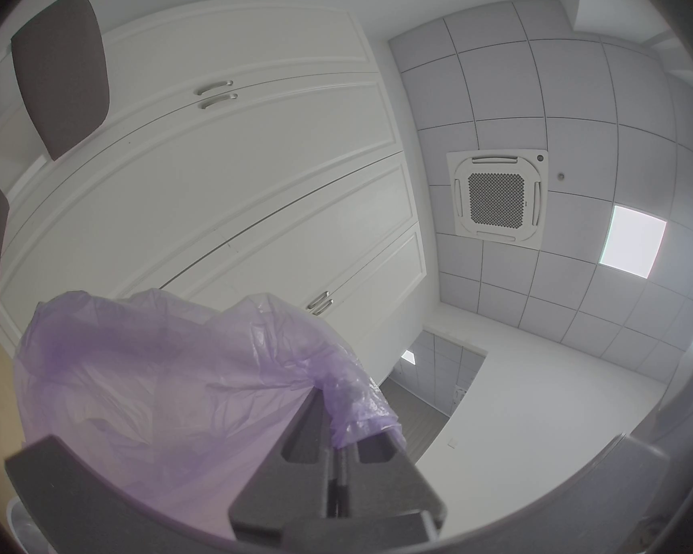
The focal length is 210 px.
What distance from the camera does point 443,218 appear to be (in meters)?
2.225

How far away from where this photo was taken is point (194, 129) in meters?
0.397

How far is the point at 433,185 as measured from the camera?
81.25 inches

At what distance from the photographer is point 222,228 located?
0.529m

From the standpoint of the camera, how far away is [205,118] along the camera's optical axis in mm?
404

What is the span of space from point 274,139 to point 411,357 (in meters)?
5.269

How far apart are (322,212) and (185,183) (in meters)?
0.457

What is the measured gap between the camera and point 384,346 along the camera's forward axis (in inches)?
93.50

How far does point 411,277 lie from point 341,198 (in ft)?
2.292

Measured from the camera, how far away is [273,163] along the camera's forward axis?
1.878ft

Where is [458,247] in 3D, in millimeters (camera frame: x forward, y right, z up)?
(2280, 1329, 342)

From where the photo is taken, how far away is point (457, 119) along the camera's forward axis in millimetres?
1430

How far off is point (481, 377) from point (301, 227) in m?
2.483

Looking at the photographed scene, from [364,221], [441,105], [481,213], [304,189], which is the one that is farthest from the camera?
[481,213]

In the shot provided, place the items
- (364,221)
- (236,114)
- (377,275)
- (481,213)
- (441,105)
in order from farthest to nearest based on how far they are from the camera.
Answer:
(481,213) > (441,105) > (377,275) > (364,221) > (236,114)

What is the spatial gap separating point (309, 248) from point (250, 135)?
418 millimetres

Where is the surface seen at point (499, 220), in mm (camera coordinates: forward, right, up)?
(1677, 1454, 534)

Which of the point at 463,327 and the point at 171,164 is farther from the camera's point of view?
the point at 463,327

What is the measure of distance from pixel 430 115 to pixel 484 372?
2750mm

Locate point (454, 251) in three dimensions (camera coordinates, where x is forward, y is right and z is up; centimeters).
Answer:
(235.7, 131.0, 31.3)

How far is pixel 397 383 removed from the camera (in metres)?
6.625

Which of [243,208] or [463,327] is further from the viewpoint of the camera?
[463,327]

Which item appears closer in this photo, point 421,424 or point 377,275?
point 377,275
